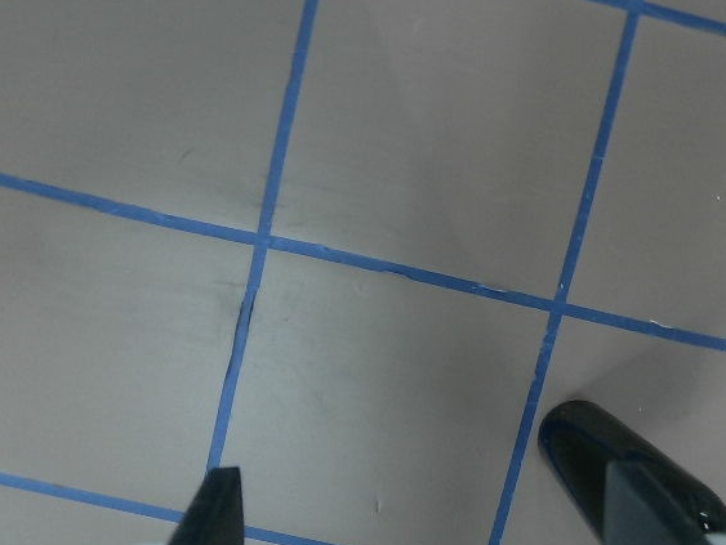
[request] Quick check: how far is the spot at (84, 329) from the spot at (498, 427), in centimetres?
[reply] About 34.0 cm apart.
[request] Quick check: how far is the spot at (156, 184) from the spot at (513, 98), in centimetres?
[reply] About 28.3 cm apart.
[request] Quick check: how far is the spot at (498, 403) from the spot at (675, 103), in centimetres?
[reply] About 27.5 cm apart.
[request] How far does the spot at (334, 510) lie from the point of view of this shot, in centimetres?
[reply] Depth: 49.5 cm.
